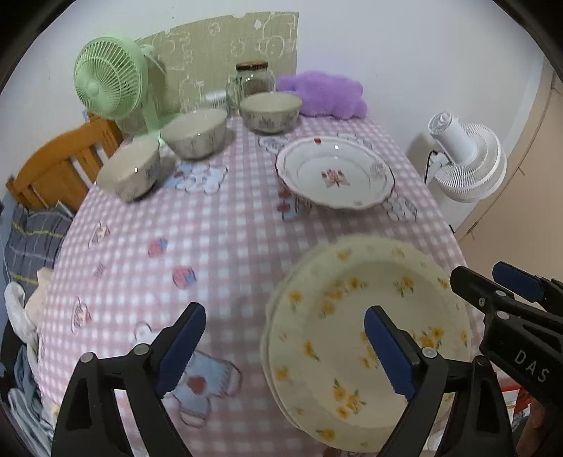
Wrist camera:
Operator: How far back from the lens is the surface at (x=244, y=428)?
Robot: Close to 0.149 m.
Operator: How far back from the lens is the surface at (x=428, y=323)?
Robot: Close to 0.181 m.
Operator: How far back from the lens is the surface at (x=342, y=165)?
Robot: Close to 0.335 m.
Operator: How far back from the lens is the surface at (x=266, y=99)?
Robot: Close to 0.391 m.
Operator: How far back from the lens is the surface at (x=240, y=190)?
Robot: Close to 0.312 m.
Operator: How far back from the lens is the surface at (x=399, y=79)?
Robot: Close to 0.426 m.
